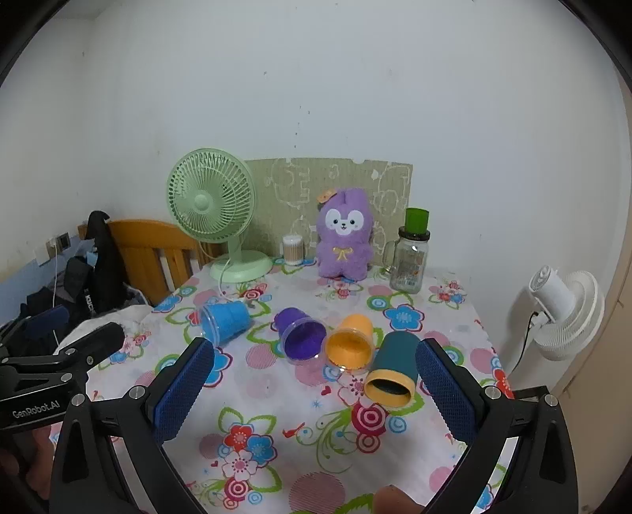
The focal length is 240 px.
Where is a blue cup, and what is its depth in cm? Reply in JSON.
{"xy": [226, 322], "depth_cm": 37.5}
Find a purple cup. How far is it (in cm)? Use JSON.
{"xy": [300, 334], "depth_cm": 39.1}
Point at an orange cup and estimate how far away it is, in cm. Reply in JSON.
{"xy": [350, 346], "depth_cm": 34.6}
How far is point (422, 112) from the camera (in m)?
0.476
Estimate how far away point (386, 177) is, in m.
0.574
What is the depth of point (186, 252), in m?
0.773
